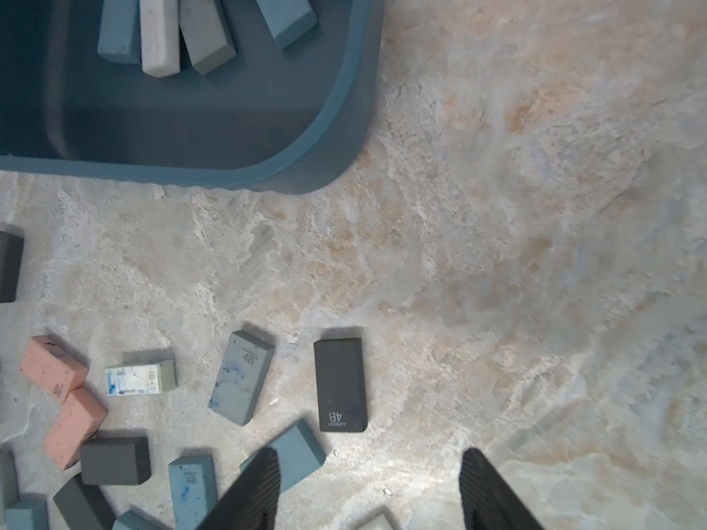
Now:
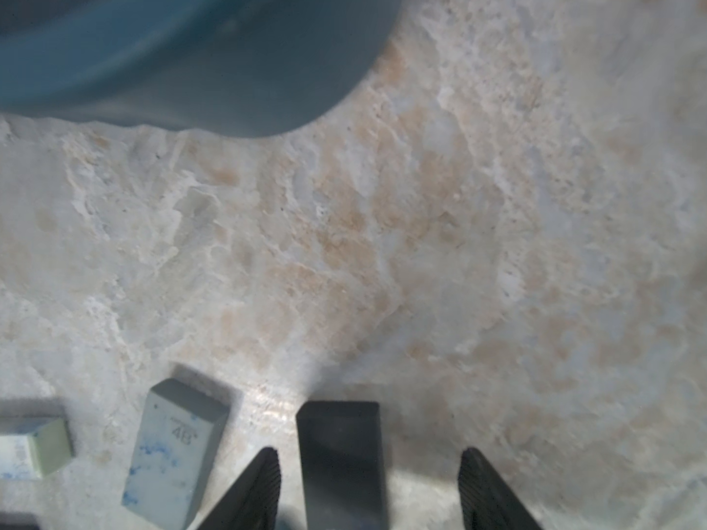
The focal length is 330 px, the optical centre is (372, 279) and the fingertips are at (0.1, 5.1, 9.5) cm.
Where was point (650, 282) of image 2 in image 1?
[499, 262]
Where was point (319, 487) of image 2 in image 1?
[325, 386]
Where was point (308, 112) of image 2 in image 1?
[325, 181]
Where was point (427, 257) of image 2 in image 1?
[385, 253]
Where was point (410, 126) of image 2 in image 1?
[374, 186]
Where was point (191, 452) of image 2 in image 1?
[253, 369]
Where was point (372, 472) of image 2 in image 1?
[357, 378]
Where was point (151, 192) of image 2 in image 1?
[238, 224]
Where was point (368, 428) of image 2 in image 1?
[353, 348]
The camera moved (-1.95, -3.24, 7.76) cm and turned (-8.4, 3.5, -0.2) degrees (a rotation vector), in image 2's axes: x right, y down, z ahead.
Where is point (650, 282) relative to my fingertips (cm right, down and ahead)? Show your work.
Same point in image 1: (499, 262)
Lens distortion: small
Without the rotation = (499, 262) rotated by (8.4, -3.5, 0.2) degrees = (479, 214)
Shift in x = 479 - 650 = -171 px
Pixels from centre = 479 - 372 = 107 px
Depth = (focal length × move right - pixels from centre × move ahead) / shift = (330 × (-1.95) - 107 × 7.76) / (-171) = (-643.5 - 830.32) / (-171) = -1473.82 / (-171) = 8.6 cm
Right of the camera = (x - centre x) × depth / focal length = (650 - 372) × 8.6 / 330 = 7.2 cm
Down from the camera = (y - centre y) × depth / focal length = (282 - 279) × 8.6 / 330 = 0.1 cm
From the fingertips = (right, down, depth) - fingertips = (7.2, 0.1, 8.6) - (0.1, 5.1, 9.5) = (7.1, -5.0, -0.9) cm
Between the fingers? no
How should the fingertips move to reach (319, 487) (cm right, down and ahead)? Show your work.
Same point in image 1: (325, 386)
Lens distortion: small
Without the rotation = (325, 386) rotated by (8.4, -3.5, 0.2) degrees = (306, 335)
Shift in y = 335 - 487 = -152 px
Pixels from centre = 335 - 279 = 56 px
Depth = (focal length × move down - pixels from centre × move ahead) / shift = (330 × (-3.24) - 56 × 7.76) / (-152) = (-1069.2 - 434.56) / (-152) = -1503.76 / (-152) = 9.9 cm
Right of the camera ≈ -1.6 cm
Down from the camera ≈ 5.8 cm
From the fingertips = (right, down, depth) - fingertips = (-1.6, 5.8, 9.9) - (0.1, 5.1, 9.5) = (-1.7, 0.7, 0.4) cm
Between the fingers? yes
